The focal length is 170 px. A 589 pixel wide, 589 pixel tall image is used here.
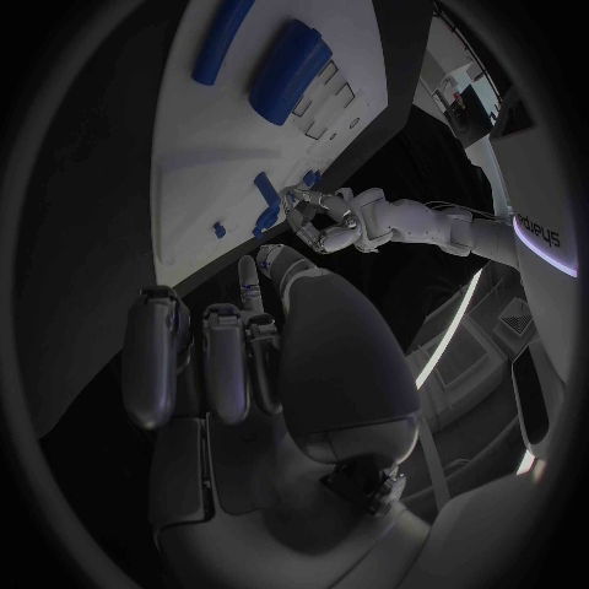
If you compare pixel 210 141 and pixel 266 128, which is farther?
pixel 266 128

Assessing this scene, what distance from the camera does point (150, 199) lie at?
9.9 centimetres

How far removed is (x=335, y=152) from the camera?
0.296m

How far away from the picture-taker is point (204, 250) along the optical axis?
0.240 m

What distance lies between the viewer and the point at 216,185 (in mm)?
133

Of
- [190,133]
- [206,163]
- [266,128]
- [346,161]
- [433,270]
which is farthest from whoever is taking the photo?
[433,270]

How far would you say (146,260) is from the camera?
0.149m

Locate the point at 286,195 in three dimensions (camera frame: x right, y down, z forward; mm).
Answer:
(-6, -158, 313)

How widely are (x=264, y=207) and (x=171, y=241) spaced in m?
0.192

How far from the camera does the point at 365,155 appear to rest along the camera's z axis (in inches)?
18.86

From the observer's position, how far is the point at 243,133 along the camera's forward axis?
4.62 inches

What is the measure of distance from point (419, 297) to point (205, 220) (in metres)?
1.524

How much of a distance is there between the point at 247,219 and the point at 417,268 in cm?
140.0

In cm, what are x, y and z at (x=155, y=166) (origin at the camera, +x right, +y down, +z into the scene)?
(-9.2, -7.0, 7.9)

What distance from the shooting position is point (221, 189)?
0.143 meters

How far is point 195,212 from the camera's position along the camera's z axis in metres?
0.138

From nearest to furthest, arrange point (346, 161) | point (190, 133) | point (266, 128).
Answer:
point (190, 133) < point (266, 128) < point (346, 161)

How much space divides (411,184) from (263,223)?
163.9 cm

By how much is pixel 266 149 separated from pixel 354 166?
505 mm

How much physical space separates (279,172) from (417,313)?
1450 millimetres

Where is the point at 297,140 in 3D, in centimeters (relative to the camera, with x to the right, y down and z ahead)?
(1.1, -16.0, 18.2)

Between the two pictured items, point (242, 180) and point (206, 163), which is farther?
point (242, 180)

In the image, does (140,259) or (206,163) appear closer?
(206,163)
